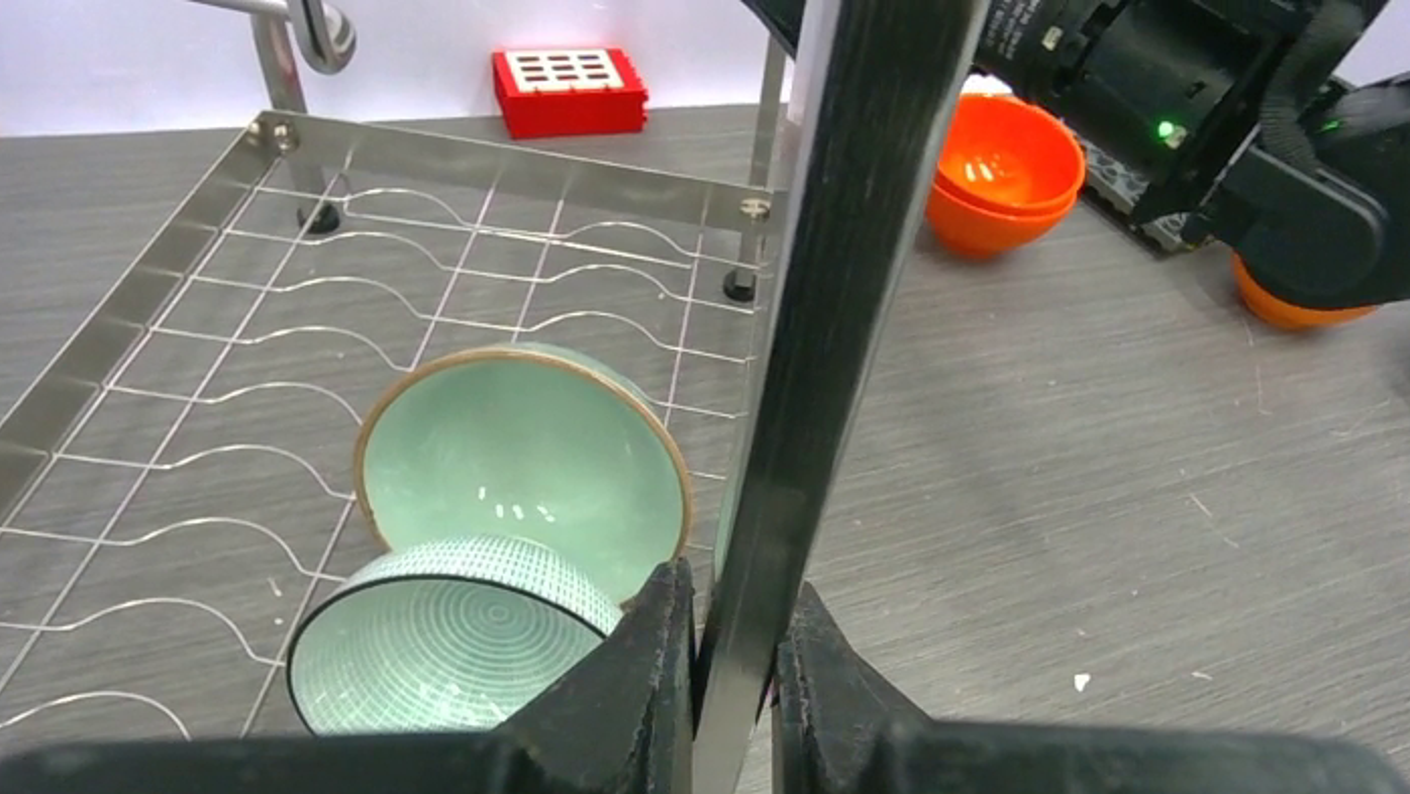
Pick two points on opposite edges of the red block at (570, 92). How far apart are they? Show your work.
Physical span ≈ 10.5 cm
Edges: (496, 95), (648, 90)
Span in the image = √((648 - 496)² + (95 - 90)²) = 152 px
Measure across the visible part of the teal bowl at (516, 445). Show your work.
Physical span ≈ 11.5 cm
Edges: (363, 422), (692, 498)
Span in the image = √((692 - 363)² + (498 - 422)²) = 338 px
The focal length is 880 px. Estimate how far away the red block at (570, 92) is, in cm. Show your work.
Depth = focal length · physical span / span in the image = 880 · 10.5 / 152 = 60.8 cm
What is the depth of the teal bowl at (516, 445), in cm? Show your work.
Depth = focal length · physical span / span in the image = 880 · 11.5 / 338 = 29.9 cm
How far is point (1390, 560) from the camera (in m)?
0.489
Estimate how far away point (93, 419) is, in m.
0.417
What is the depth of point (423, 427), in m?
0.299
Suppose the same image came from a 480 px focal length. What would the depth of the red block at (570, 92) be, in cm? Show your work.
Depth = focal length · physical span / span in the image = 480 · 10.5 / 152 = 33.2 cm
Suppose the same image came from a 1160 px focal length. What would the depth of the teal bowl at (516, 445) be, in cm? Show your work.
Depth = focal length · physical span / span in the image = 1160 · 11.5 / 338 = 39.5 cm
